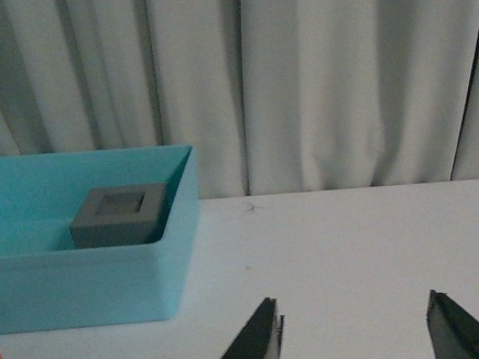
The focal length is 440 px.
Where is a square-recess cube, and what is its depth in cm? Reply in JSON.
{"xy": [123, 215], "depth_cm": 48.7}
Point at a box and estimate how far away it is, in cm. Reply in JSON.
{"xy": [101, 290], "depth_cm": 42.8}
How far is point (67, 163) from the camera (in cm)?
59.7
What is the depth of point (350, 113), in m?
0.633
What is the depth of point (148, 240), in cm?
49.0
